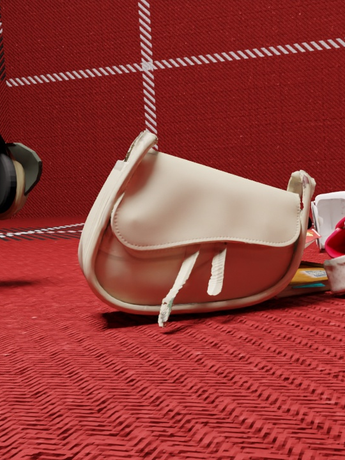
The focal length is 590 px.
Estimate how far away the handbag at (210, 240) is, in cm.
59.2
